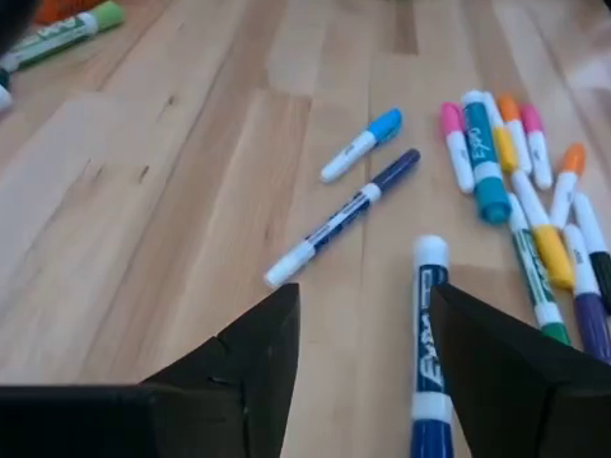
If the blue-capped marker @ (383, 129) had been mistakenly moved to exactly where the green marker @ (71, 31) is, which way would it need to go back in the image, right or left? right
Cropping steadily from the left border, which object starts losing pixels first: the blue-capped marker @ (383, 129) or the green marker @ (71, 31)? the green marker
